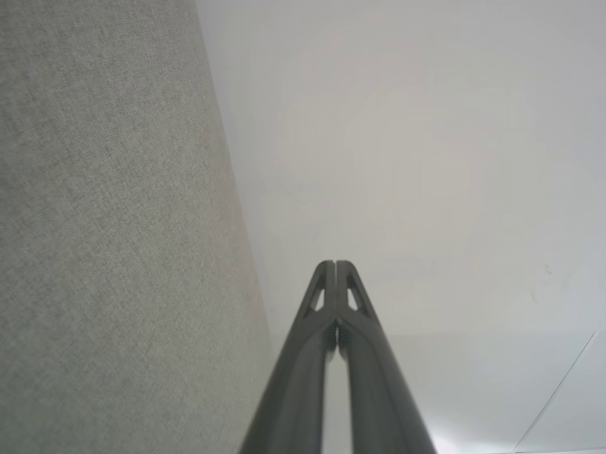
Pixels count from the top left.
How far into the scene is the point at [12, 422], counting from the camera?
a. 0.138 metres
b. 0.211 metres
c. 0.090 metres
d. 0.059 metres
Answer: a
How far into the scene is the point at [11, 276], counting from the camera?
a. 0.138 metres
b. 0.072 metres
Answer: a
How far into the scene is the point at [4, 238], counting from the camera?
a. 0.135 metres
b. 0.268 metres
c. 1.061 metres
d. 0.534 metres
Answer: a
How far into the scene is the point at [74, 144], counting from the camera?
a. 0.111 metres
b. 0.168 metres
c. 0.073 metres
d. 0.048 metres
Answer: b
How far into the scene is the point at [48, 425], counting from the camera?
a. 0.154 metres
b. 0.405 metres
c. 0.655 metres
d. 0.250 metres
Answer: a
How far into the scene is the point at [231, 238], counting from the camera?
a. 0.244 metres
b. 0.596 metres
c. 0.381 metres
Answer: c
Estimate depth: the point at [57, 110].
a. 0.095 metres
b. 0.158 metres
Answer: b
